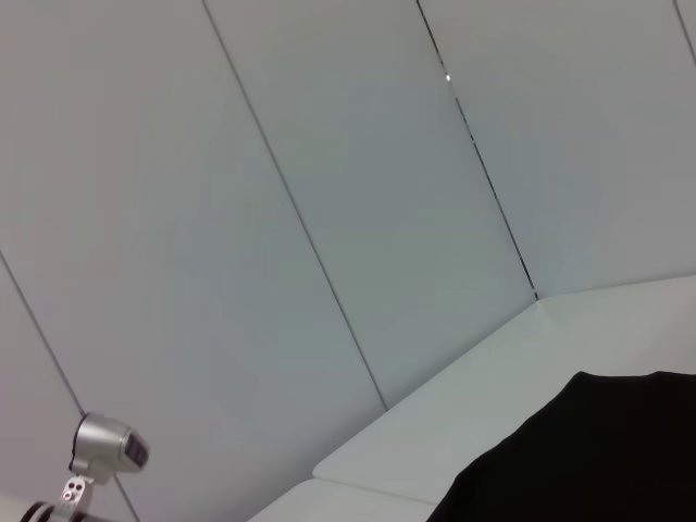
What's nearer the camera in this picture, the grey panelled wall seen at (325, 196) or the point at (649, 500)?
point at (649, 500)
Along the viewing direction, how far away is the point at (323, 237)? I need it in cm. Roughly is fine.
104
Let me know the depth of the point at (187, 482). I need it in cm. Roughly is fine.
91
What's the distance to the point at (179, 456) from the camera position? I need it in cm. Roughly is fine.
91
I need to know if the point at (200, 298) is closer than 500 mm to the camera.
no
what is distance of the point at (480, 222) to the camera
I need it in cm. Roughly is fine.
120
